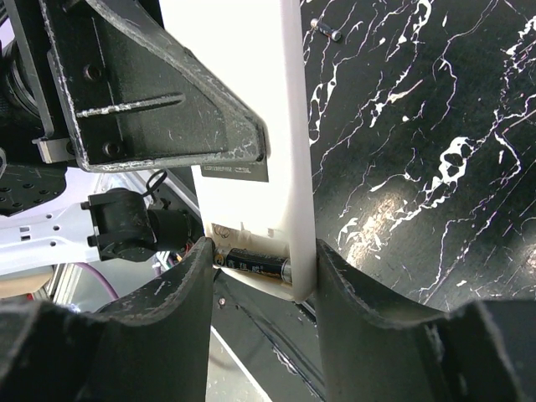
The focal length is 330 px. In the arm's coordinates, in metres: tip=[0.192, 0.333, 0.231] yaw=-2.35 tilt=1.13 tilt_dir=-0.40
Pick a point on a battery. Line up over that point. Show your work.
Battery: pixel (255, 266)
Where the gripper would land: (267, 247)
Offset right in the image ≈ 0.010 m (measured parallel to the ground, though from here the point appears left of the landing spot)
Offset up in the image ≈ -0.007 m
Image right, in the arm's axes = (cos(yaw), sin(yaw)) = (cos(-2.35), sin(-2.35)) = (-0.703, -0.711)
Image up, in the arm's axes = (-sin(yaw), cos(yaw)) = (0.711, -0.703)
Move = offset right × image right + offset up × image up = 0.010 × (-0.703, -0.711) + (-0.007) × (0.711, -0.703) = (-0.012, -0.002) m
New position = tip + move = (0.192, 0.333) + (-0.012, -0.002) = (0.180, 0.331) m
Distance to move = √((-0.012)² + (-0.002)²) = 0.012 m
Lined up before moving (within 0.02 m)? 0.012 < 0.02, so yes
